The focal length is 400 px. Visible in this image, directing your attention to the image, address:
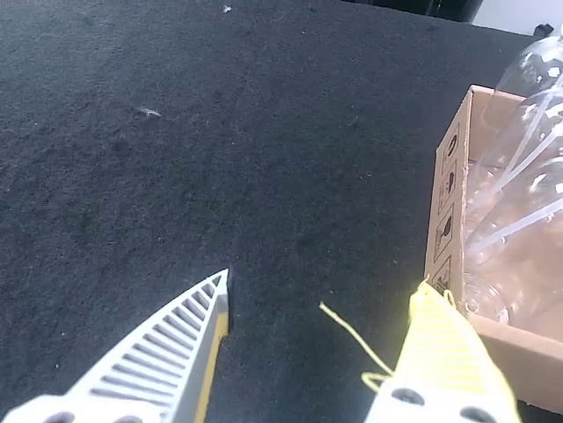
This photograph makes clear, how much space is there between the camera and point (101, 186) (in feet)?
0.770

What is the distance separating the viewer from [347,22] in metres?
0.367

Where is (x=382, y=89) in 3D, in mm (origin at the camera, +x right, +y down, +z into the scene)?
(86, -91, 312)

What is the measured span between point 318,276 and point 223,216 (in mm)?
63

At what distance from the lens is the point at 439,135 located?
28.5 centimetres

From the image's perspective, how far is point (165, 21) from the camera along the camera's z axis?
1.127 feet

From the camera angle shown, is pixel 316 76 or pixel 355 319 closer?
pixel 355 319

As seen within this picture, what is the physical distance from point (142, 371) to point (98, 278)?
0.129 meters

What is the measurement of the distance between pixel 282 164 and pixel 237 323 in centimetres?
10.8

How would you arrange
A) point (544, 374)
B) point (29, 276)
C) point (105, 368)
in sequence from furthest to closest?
point (29, 276) > point (544, 374) > point (105, 368)

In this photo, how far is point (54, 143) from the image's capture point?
251 mm

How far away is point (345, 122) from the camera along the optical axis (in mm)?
286

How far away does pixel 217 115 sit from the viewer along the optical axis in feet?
0.914

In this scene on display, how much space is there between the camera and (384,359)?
18.9cm

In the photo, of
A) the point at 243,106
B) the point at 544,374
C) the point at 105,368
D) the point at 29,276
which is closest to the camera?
the point at 105,368

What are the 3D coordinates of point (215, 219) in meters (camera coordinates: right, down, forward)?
(-0.032, 0.008, 0.227)

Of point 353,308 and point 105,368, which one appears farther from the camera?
point 353,308

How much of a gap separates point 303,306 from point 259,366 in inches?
1.43

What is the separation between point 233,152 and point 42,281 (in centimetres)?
12.9

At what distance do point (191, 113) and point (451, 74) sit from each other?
216 millimetres

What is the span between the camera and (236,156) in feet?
0.845

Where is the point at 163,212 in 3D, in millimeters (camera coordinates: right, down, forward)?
(-61, 4, 227)

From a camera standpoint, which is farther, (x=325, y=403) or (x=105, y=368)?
(x=325, y=403)
